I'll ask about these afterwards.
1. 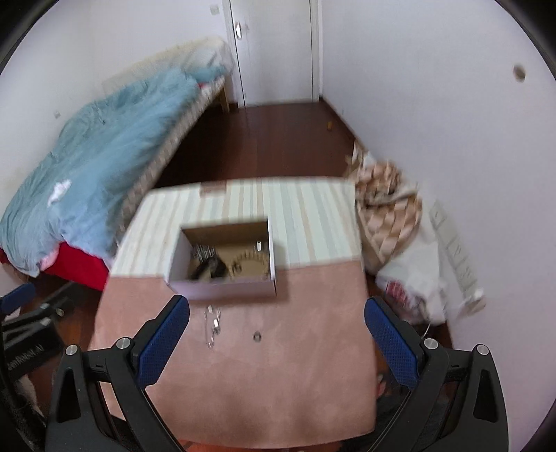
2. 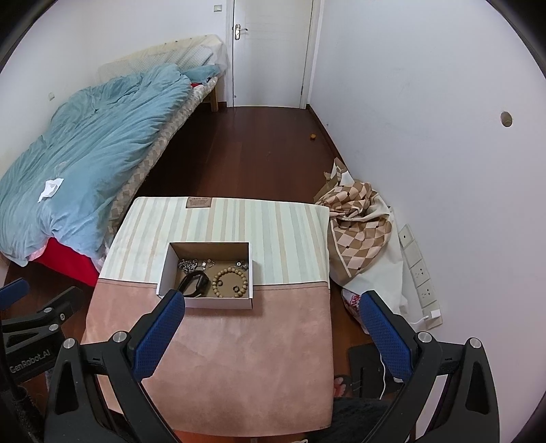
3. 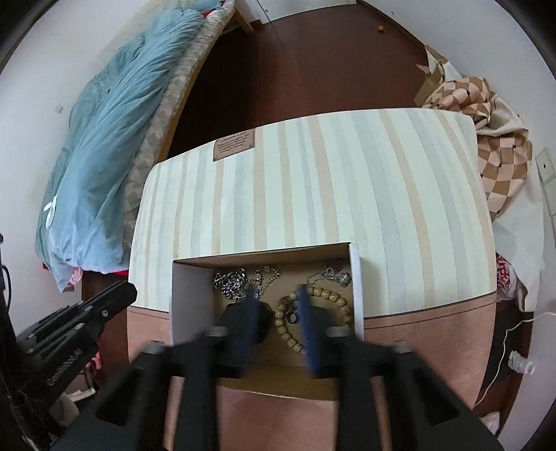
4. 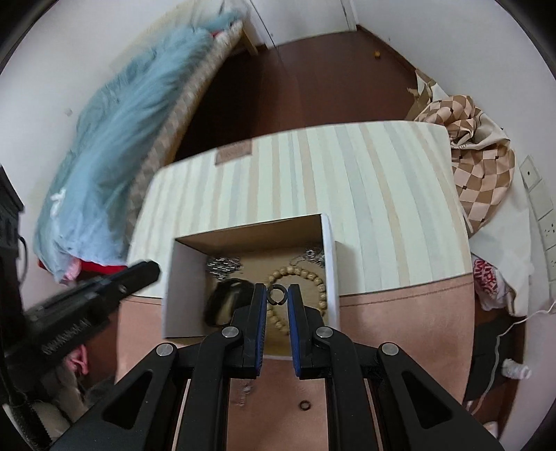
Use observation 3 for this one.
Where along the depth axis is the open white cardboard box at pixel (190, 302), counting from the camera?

Around 21.7 cm.

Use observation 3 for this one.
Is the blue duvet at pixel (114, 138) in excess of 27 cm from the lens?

Yes.

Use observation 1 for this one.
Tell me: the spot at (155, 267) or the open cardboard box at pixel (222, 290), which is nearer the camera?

Looks like the open cardboard box at pixel (222, 290).

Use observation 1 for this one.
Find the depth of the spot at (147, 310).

The spot at (147, 310) sits about 35.7 cm away.

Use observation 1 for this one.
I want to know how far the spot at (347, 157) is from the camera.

About 138.1 cm from the camera.

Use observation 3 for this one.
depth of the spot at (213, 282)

About 25.4 cm.

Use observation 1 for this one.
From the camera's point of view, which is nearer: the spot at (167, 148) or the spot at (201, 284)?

It looks like the spot at (201, 284) is nearer.

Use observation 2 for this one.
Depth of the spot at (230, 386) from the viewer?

Around 31.0 cm.

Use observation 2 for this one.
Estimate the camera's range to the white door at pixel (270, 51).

161.6 cm or so.

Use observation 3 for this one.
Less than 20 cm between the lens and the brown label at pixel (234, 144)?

No.

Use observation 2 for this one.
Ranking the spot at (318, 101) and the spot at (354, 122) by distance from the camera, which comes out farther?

It's the spot at (318, 101).

